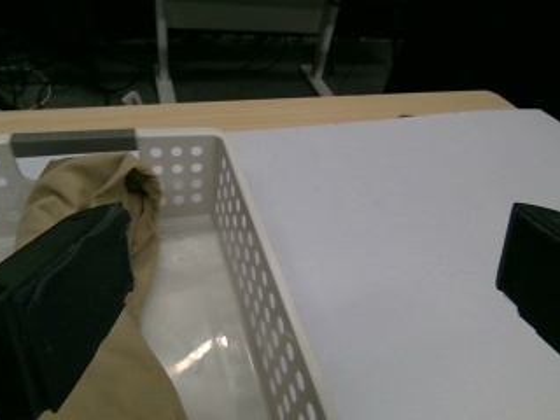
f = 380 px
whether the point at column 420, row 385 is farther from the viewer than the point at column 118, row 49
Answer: no
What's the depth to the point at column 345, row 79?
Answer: 203.5 centimeters
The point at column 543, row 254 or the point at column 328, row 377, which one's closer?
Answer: the point at column 543, row 254
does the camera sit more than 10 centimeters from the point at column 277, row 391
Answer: yes
